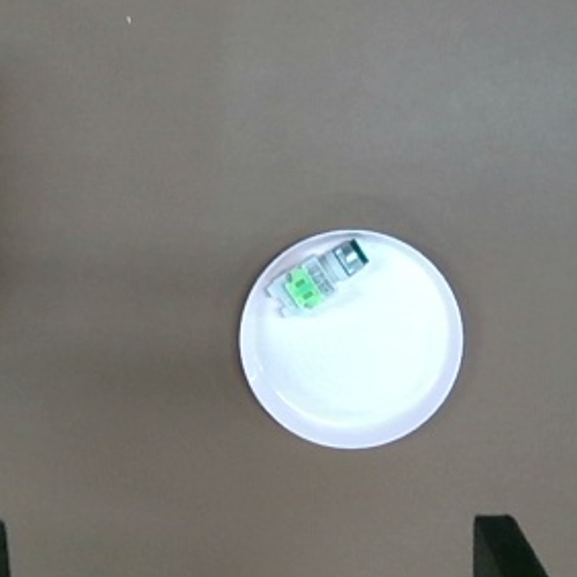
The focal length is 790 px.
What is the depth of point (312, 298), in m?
0.639
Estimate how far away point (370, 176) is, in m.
0.655
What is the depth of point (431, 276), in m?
0.650
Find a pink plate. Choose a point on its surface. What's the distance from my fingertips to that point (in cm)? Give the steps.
Where the fingertips would meet: pixel (242, 533), depth ≈ 16.4 cm
Pink plate: pixel (382, 376), depth ≈ 66.6 cm
Forward = object depth - fingertip depth = 66.6 - 16.4 = 50.2 cm
Right of the fingertips ≈ 8.5 cm
Down from the fingertips ≈ 5.0 cm
Distance = √(forward² + right² + down²) = √(50.2² + 8.5² + 5.0²) = 51.2 cm
